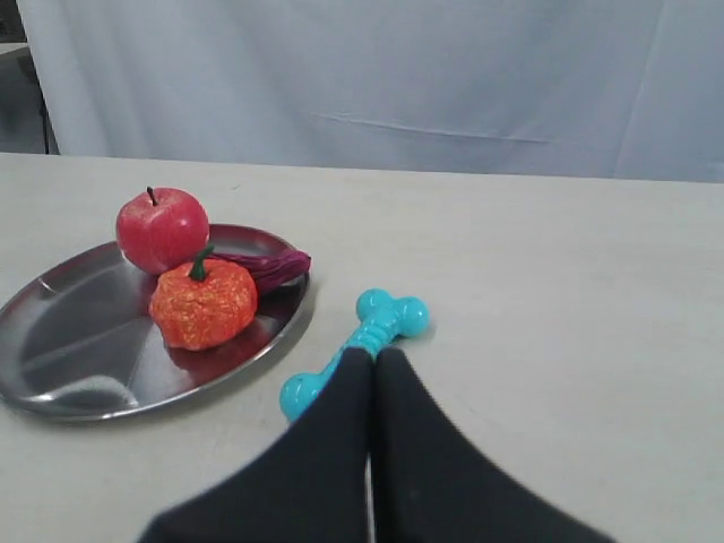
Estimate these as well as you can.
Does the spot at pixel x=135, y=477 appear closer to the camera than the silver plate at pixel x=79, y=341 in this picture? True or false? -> true
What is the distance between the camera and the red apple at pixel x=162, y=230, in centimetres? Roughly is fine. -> 49 centimetres
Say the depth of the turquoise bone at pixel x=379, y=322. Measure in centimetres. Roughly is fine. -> 41 centimetres
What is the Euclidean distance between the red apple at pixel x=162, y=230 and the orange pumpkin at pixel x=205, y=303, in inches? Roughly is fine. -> 5 inches
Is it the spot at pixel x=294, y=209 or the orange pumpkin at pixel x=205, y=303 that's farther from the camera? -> the spot at pixel x=294, y=209
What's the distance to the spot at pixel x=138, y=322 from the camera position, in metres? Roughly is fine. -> 0.47 metres
